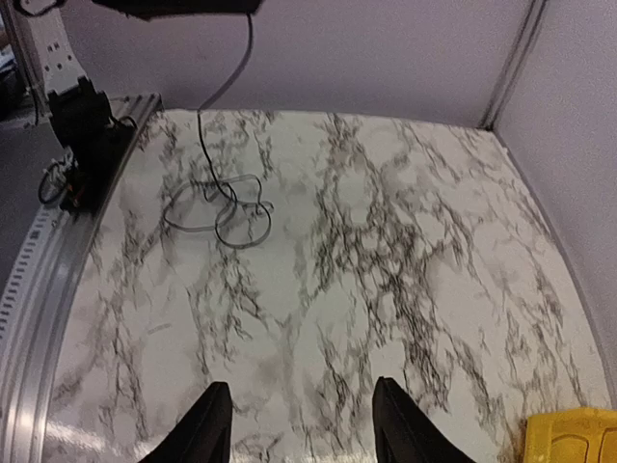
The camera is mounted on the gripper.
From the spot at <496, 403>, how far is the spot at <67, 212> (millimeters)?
614 mm.
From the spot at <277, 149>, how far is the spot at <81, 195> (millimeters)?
312 mm.
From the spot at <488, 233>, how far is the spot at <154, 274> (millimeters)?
458 mm.
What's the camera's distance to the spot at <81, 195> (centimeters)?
41.7 cm.
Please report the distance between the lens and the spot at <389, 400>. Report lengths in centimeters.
8.6 cm.
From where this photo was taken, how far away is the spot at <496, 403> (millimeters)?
290 mm.
